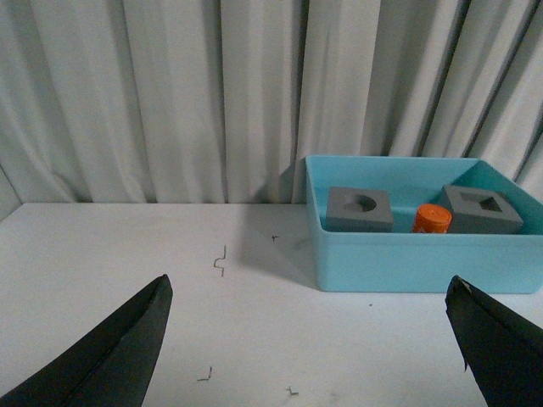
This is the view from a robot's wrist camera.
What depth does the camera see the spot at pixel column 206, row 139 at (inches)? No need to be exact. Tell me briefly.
The spot at pixel column 206, row 139 sits 23 inches from the camera.
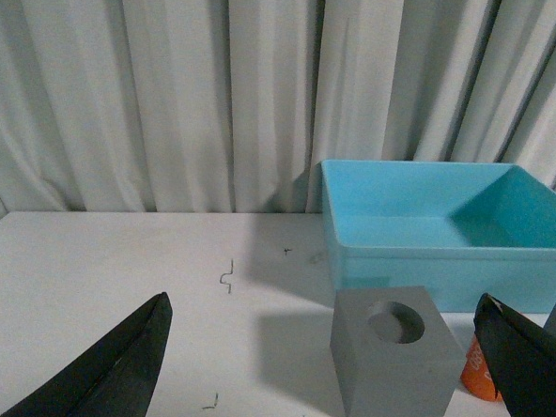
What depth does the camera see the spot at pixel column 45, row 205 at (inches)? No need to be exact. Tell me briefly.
The spot at pixel column 45, row 205 sits 25 inches from the camera.
